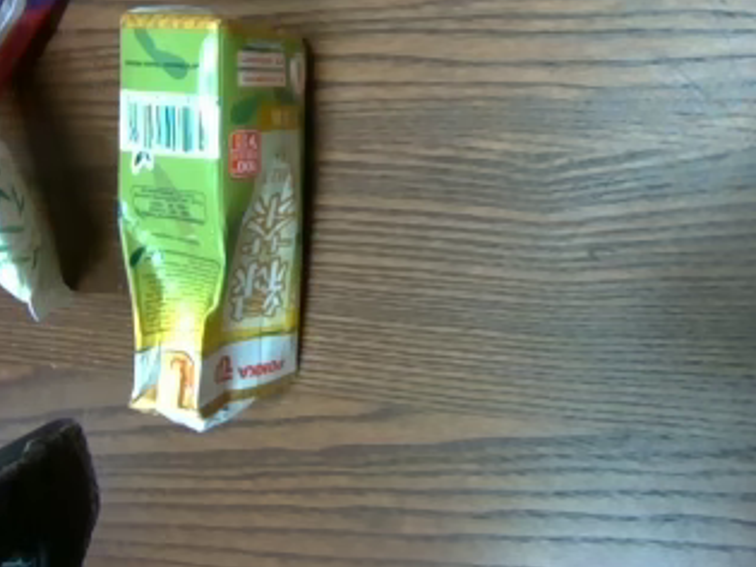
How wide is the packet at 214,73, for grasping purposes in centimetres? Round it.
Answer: 6 centimetres
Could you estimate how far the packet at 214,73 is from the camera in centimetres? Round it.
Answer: 24 centimetres
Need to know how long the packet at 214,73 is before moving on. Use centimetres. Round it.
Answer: 13 centimetres
